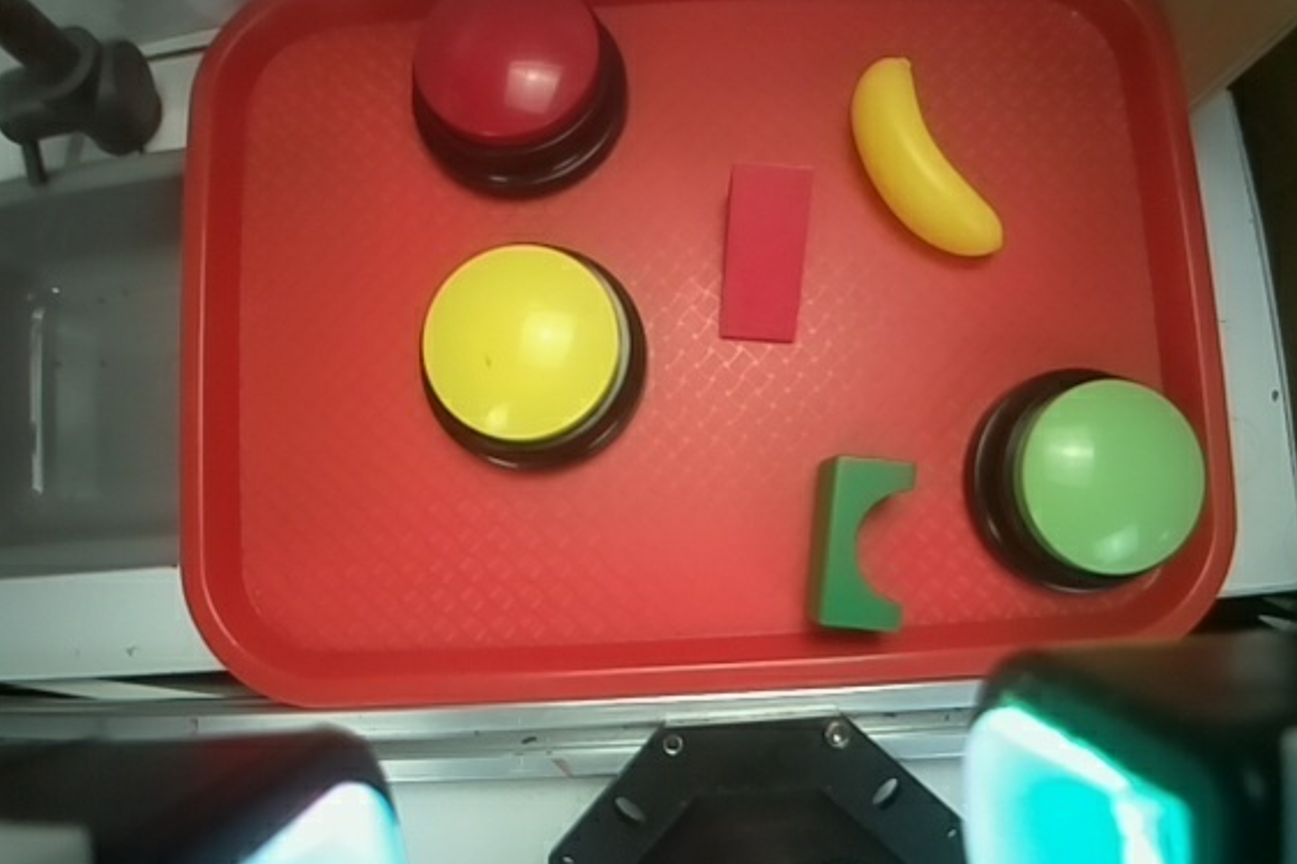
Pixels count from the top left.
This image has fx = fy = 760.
<question>How wide is the yellow button from the gripper's point of view, in cm? Leave out the unit.</question>
<answer>6.9</answer>
<question>What distance is the tray from the camera at, in cm? Leave out the unit.</question>
<answer>29.1</answer>
<question>camera to the yellow button distance pls
I need it in cm. Leave out the unit.</question>
<answer>26.0</answer>
